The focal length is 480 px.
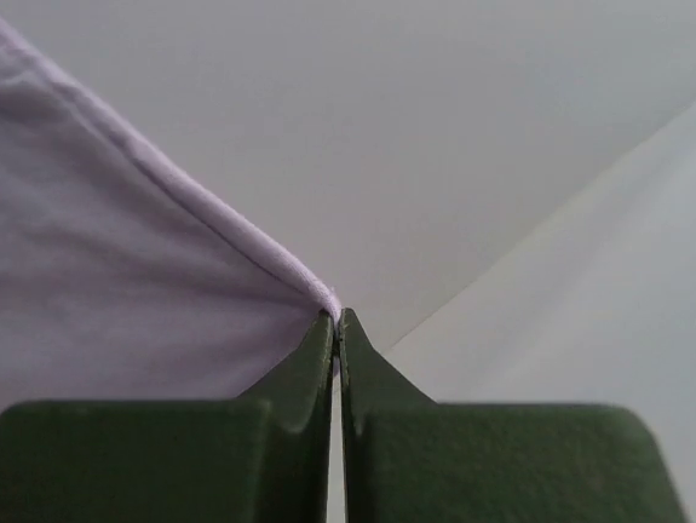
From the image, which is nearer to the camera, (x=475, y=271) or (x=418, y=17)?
(x=418, y=17)

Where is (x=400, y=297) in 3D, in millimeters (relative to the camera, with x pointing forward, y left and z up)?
(812, -88, -61)

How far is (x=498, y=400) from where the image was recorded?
21.73 inches

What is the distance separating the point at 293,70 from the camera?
0.663m

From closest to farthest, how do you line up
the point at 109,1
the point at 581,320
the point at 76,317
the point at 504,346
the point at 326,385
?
the point at 326,385
the point at 76,317
the point at 581,320
the point at 504,346
the point at 109,1

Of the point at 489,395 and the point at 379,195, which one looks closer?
the point at 489,395

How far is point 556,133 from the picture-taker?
65.6 centimetres

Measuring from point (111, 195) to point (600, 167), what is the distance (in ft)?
2.153

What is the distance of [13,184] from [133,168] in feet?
0.174

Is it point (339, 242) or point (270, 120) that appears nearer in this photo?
point (270, 120)

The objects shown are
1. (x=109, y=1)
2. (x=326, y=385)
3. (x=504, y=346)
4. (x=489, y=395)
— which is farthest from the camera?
(x=109, y=1)

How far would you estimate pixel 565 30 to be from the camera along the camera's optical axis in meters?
0.599

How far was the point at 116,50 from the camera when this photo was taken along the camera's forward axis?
67.7 cm

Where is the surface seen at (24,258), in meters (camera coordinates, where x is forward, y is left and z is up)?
(0.210, 0.145, 0.001)

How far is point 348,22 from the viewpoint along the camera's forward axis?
0.627 meters

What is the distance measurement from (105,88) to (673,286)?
2.549 ft

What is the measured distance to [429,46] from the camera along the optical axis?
2.060 feet

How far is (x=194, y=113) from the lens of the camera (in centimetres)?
70.6

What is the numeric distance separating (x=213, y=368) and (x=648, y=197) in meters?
0.571

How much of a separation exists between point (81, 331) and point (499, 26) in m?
0.606

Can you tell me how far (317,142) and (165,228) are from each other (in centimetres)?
51.3

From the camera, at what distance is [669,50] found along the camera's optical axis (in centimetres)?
59.3

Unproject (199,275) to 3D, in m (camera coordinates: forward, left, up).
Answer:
(0.214, 0.067, -0.006)
